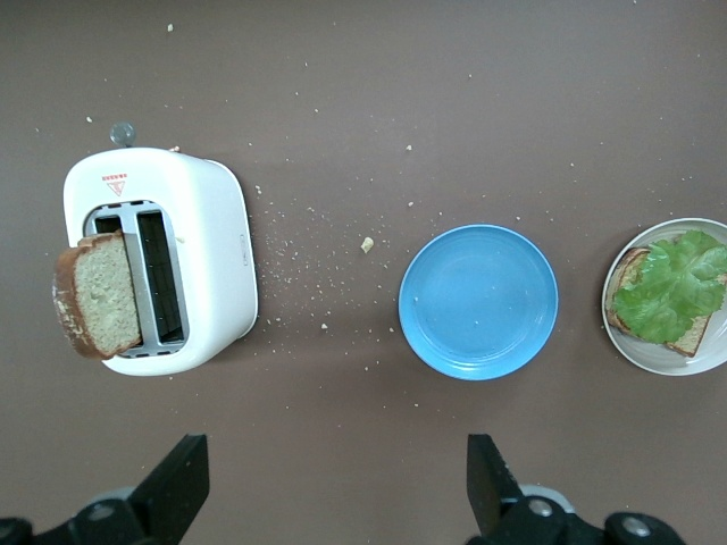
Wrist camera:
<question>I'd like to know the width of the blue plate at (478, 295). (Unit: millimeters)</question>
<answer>197 mm</answer>
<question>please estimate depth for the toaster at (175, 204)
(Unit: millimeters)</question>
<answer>407 mm</answer>
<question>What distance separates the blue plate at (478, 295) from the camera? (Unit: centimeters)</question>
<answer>56.2 cm</answer>
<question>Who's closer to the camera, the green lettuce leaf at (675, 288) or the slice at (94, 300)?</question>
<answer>The slice</answer>
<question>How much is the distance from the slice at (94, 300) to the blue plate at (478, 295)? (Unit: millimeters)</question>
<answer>420 mm</answer>
